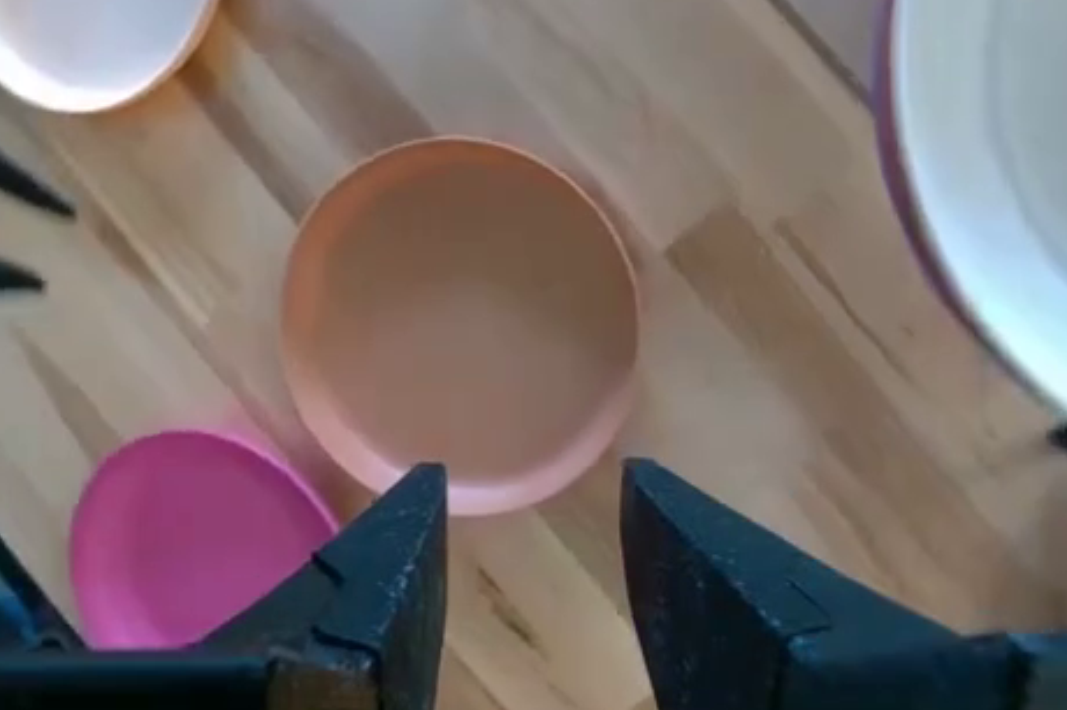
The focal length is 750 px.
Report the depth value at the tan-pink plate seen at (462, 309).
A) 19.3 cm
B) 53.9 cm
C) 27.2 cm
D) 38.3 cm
D)
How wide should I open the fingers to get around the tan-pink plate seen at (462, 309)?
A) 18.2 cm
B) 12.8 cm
A)
